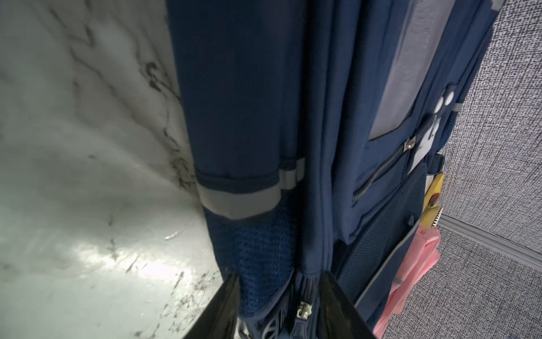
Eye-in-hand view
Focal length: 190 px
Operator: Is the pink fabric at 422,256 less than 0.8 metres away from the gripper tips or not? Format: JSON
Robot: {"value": true}
